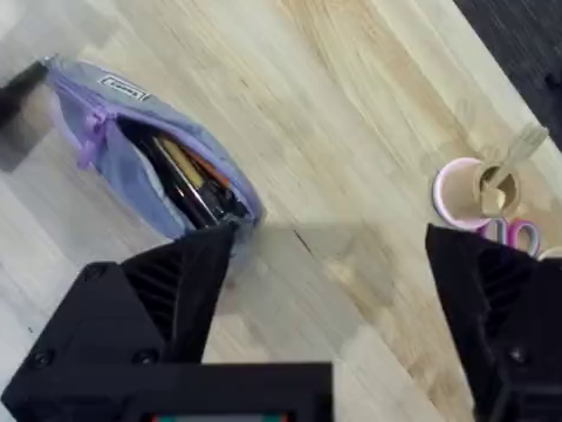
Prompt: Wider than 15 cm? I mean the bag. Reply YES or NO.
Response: NO.

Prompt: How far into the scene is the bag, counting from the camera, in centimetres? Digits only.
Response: 39.5

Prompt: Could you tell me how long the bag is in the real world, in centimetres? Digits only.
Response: 21.1

